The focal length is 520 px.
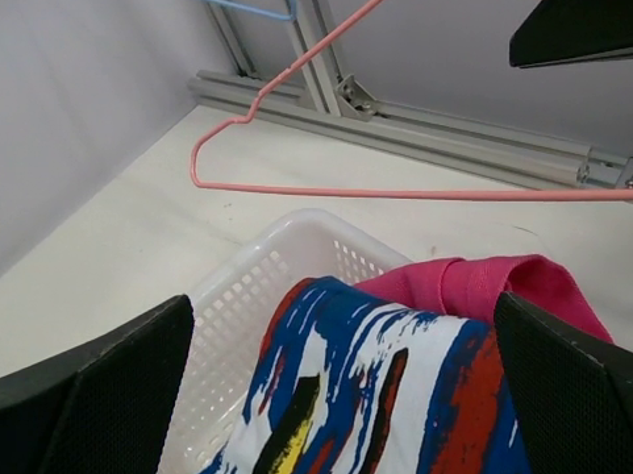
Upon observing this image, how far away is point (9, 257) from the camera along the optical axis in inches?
28.83

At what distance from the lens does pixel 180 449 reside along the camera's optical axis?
432mm

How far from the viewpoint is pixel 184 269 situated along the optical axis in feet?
1.997

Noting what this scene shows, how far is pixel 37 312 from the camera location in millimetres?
641

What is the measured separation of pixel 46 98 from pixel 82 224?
173 millimetres

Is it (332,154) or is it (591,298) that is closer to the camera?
(591,298)

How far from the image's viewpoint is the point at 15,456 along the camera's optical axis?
0.073 m

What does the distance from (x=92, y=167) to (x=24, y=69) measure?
15.8 centimetres

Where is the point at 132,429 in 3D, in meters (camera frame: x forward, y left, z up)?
(0.110, 0.039, -0.041)

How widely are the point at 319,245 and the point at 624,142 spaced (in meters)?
0.359

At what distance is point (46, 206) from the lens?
0.747 meters

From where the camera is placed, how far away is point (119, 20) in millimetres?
745

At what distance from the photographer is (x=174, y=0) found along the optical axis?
795mm

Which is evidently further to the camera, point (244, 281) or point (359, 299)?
point (244, 281)

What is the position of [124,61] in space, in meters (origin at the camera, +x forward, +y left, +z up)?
(0.768, 0.279, 0.256)

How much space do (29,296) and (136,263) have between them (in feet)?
0.490

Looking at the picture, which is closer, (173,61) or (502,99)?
(502,99)
